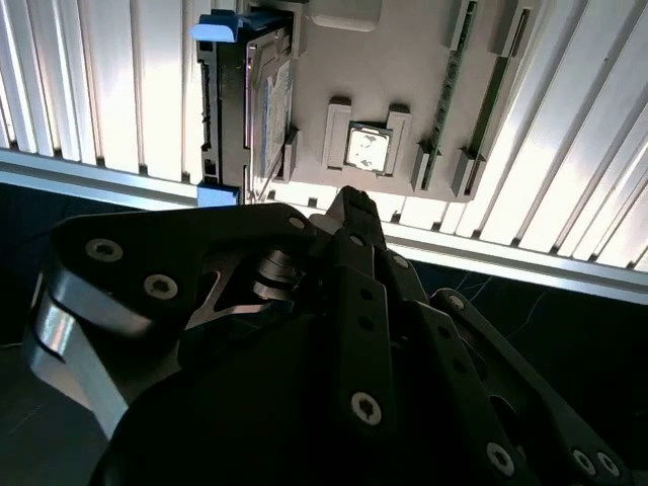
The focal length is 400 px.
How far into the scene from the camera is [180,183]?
0.37 metres

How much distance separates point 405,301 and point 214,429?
0.06 m

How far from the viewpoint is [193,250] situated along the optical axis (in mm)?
91

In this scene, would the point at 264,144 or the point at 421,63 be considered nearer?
the point at 264,144

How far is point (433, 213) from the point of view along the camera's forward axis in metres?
0.38

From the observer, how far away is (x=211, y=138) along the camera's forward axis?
18.9 cm

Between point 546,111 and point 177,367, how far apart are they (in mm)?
347

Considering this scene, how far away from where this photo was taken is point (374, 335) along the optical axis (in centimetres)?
8.4

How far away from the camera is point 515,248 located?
0.39 metres

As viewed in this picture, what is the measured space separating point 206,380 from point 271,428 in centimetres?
1.4

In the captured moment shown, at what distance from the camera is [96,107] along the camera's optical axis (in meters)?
0.34

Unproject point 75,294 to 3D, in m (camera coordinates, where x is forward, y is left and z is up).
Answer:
(0.073, 0.046, -0.010)

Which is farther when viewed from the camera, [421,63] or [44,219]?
[44,219]

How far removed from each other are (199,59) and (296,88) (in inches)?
6.00

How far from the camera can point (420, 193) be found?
1.173 feet

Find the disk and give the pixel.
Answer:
[228, 101]

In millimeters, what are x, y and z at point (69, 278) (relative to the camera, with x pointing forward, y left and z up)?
(72, 46, -7)

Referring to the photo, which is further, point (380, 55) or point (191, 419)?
point (380, 55)
